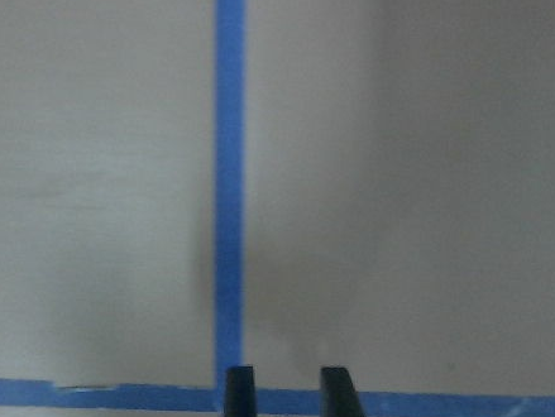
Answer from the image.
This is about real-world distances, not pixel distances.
The distance from point x=392, y=372 to point x=412, y=145 is eight centimetres.
The camera depth at point x=553, y=298 is twenty-one centimetres.
From where the picture was taken, point x=392, y=372 is about twenty-one centimetres away.
Looking through the camera, point x=405, y=199 is about twenty centimetres away.
The distance from the camera to point x=172, y=404 comes out to twenty-one centimetres.
In this image, the depth of point x=462, y=142 is roughly twenty centimetres.
